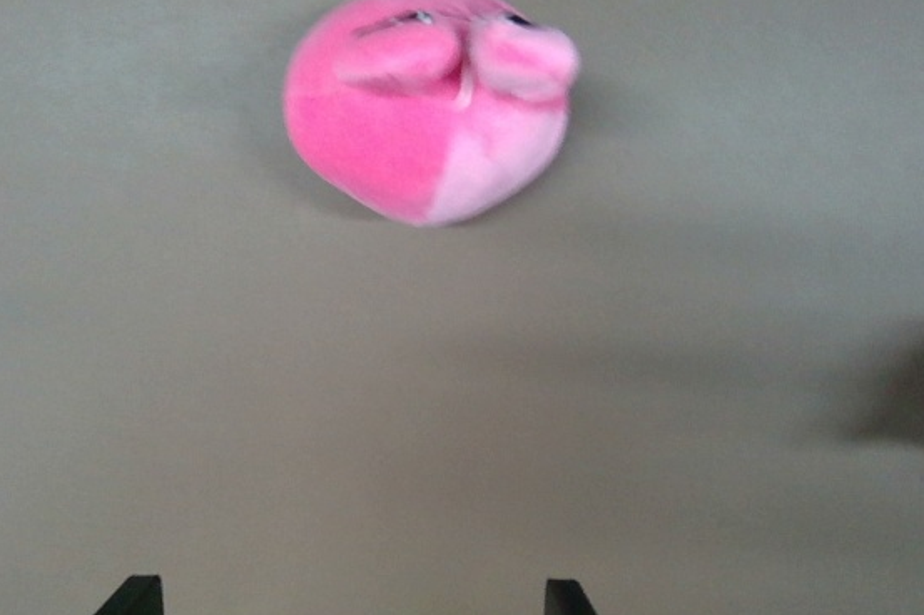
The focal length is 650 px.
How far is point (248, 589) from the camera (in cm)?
65.5
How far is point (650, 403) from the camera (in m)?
0.58
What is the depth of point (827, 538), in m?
0.62
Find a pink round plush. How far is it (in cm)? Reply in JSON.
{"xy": [426, 96], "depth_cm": 35.1}
